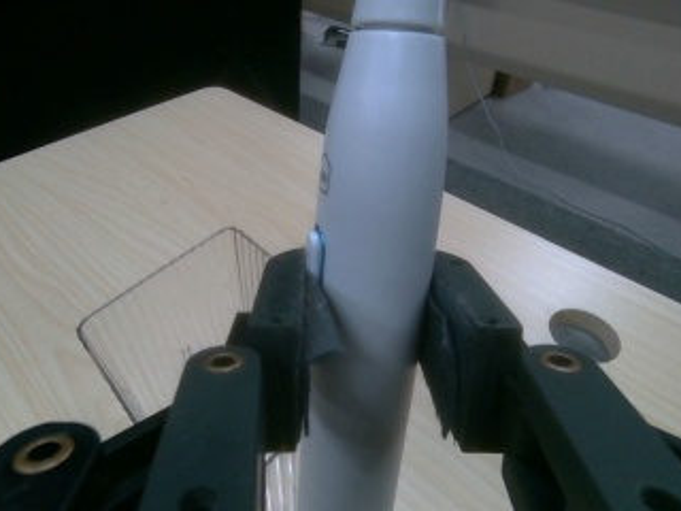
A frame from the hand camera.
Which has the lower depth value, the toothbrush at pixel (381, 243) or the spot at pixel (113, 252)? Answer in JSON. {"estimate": "toothbrush at pixel (381, 243)"}
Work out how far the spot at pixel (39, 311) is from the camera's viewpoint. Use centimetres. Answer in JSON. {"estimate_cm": 33.1}
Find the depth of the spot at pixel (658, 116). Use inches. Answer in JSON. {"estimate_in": 52.9}
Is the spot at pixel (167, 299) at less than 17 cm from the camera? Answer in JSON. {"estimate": false}
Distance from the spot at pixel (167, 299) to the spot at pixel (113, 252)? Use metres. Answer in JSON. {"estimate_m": 0.184}
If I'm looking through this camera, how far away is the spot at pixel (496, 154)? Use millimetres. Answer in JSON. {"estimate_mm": 1795}
